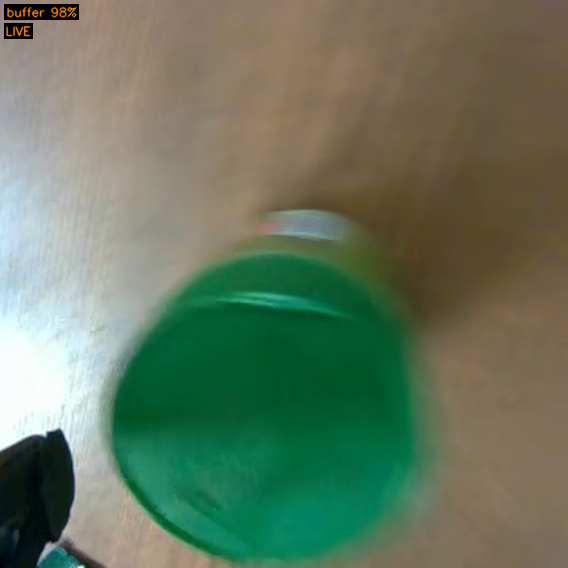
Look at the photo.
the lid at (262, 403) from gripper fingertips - 16 mm
